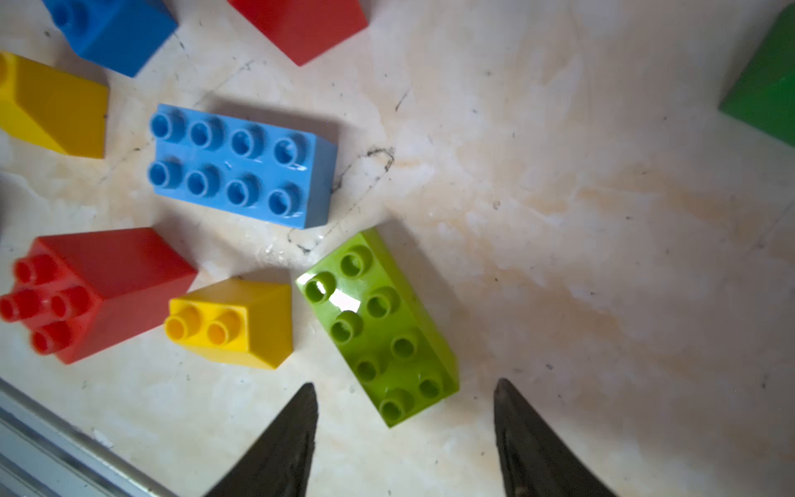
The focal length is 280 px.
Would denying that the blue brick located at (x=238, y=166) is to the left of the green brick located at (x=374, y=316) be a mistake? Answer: yes
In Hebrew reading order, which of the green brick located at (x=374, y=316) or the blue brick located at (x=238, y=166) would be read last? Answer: the blue brick
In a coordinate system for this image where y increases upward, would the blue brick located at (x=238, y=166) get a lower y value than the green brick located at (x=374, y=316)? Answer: no
